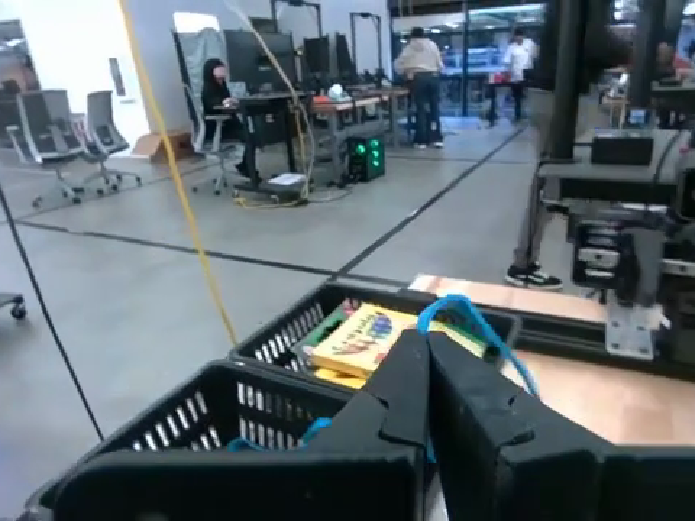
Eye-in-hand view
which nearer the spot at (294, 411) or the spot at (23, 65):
spot at (294, 411)
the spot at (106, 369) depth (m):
2.2
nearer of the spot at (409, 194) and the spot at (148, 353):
spot at (148, 353)
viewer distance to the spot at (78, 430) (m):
1.8
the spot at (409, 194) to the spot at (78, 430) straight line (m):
3.2
